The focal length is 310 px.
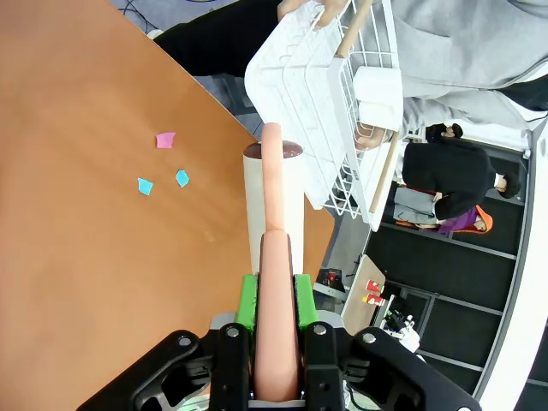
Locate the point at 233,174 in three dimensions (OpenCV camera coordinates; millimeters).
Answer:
(-76, -69, 585)

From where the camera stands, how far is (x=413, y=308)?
4.161 metres

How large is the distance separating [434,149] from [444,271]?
8.589ft

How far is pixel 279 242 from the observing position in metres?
0.151

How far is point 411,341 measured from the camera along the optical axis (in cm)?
200.4

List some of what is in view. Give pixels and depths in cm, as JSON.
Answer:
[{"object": "scraps", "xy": [164, 139], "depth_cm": 43.4}]

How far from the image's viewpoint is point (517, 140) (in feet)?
12.001

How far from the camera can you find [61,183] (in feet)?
1.029

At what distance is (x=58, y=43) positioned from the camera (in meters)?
0.260

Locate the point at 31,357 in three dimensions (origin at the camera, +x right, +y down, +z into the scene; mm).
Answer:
(-327, 199, 292)

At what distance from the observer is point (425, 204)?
292.6 centimetres

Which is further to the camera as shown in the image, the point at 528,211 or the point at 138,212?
the point at 528,211

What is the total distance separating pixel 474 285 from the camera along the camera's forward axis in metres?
3.724

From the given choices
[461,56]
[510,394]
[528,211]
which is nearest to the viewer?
[461,56]

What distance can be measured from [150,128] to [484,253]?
4.697 meters

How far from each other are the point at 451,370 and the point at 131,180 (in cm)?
487.6

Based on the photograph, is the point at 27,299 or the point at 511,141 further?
the point at 511,141

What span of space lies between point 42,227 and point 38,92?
160mm
